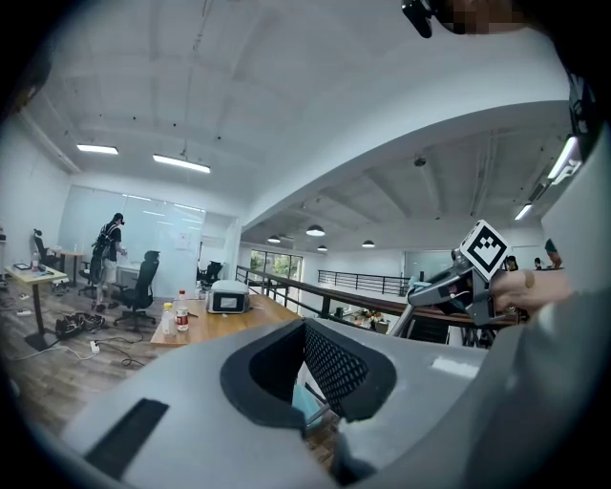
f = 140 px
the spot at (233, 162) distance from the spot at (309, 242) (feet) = 16.8
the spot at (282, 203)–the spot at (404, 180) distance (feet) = 10.6
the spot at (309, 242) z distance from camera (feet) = 24.5
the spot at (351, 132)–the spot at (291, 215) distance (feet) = 16.0
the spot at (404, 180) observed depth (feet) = 10.3
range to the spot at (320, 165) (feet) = 5.0
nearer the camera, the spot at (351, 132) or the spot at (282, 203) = spot at (351, 132)
